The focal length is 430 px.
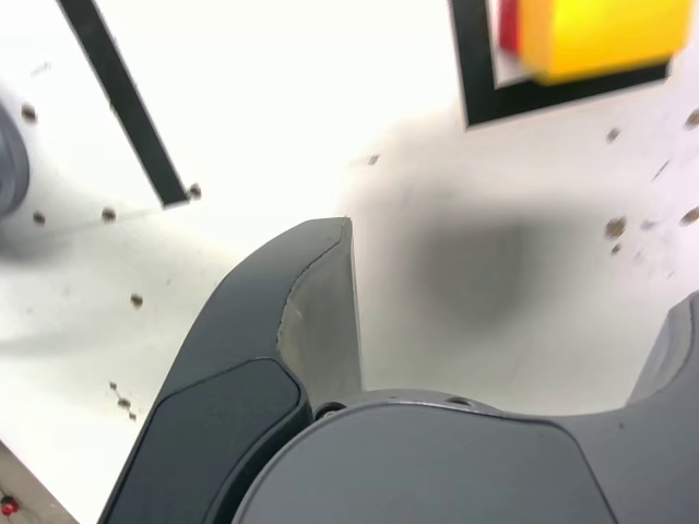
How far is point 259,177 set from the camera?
0.831ft

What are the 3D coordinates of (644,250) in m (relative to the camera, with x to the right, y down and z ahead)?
(0.179, -0.007, 0.252)

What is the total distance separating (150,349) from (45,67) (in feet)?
0.667

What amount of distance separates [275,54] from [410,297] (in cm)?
16.7

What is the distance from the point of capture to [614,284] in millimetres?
265

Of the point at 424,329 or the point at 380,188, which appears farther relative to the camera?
the point at 424,329

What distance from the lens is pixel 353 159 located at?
0.243m

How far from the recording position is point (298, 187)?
254mm

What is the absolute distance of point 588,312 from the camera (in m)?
0.277

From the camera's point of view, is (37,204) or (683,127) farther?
(37,204)

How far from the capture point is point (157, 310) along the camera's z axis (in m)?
0.312

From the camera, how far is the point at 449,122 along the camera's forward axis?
22.8 centimetres

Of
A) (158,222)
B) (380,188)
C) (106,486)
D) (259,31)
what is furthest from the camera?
(106,486)

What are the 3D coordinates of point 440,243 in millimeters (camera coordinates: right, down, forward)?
(58, -12, 263)

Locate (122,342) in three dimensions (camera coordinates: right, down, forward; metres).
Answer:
(-0.175, 0.062, 0.332)

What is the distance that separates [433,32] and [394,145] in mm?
58

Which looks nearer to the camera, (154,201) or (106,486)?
(154,201)

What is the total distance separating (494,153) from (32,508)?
2.415 meters

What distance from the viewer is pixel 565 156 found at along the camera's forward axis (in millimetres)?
230

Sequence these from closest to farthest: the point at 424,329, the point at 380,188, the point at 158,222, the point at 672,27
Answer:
the point at 672,27, the point at 380,188, the point at 158,222, the point at 424,329

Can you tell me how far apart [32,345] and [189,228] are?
19.0 centimetres

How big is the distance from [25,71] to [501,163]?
10.64 inches

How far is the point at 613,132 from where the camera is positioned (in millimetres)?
222
